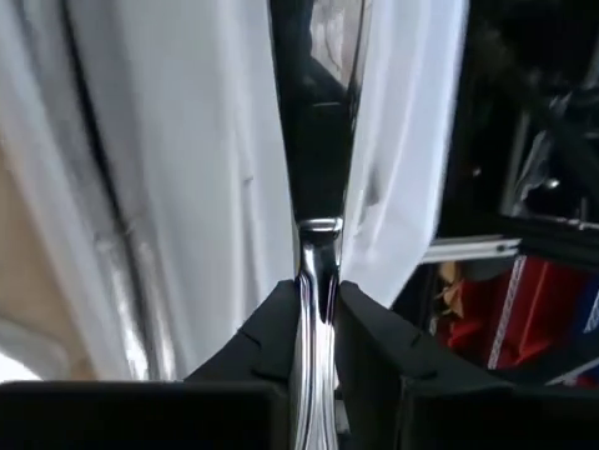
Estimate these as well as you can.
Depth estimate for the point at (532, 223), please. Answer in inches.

Approx. 19.7 in.

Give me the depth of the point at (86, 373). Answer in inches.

Approx. 5.7 in.

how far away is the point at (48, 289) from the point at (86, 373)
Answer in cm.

Approx. 4.0 cm.

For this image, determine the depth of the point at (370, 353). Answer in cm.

Approx. 7.0 cm.

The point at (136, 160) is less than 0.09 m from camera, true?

No.

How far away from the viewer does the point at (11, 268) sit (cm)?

Approx. 11.4 cm.

